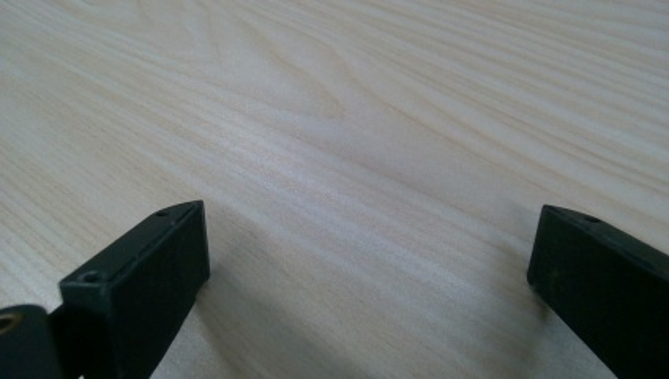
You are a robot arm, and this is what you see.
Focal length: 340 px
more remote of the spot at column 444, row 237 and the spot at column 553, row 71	the spot at column 553, row 71
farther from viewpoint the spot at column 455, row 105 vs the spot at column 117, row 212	the spot at column 455, row 105
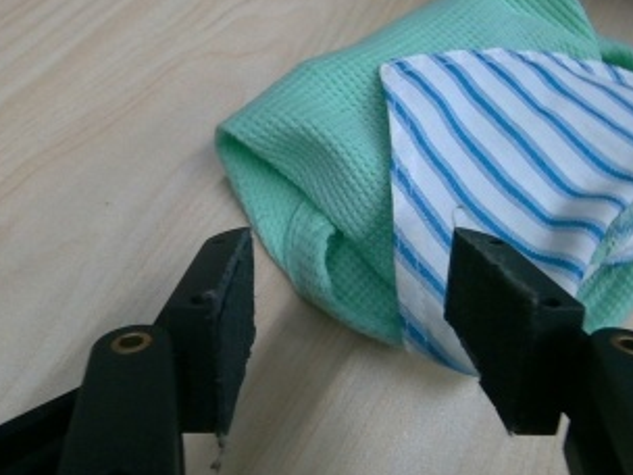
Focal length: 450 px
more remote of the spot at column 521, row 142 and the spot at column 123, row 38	the spot at column 123, row 38
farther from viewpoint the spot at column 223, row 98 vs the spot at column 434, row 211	the spot at column 223, row 98
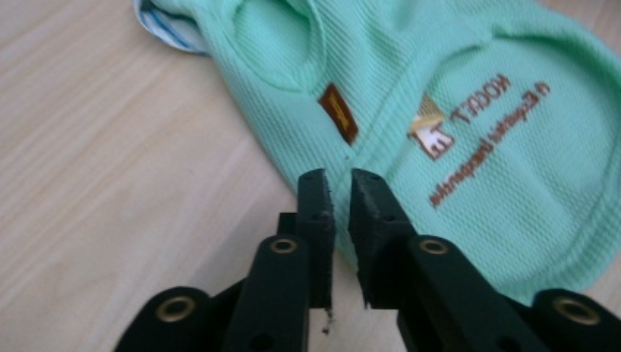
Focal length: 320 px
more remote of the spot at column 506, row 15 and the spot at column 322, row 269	the spot at column 506, row 15
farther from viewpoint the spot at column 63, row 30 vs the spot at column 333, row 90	the spot at column 63, row 30
